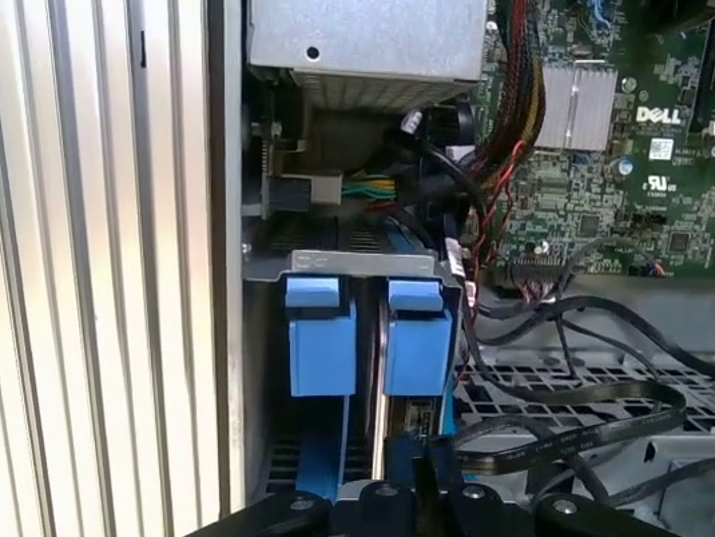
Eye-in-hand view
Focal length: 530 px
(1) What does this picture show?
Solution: It shows the inside of an opened computer case, with a green circuit board, bundles of cables and two blue plastic drive holders, and a black gripper at the bottom edge.
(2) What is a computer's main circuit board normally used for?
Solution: It connects the computer's parts so they can work together.
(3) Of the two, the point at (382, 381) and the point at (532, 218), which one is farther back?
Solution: the point at (532, 218)
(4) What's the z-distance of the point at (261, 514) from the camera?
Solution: approximately 9.8 cm
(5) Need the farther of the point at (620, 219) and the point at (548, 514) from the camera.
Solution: the point at (620, 219)
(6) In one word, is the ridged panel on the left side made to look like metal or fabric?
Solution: Metal
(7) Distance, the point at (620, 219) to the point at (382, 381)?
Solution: approximately 20.6 cm
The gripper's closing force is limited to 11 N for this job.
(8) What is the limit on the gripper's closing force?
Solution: The closing force is limited to 11 N.
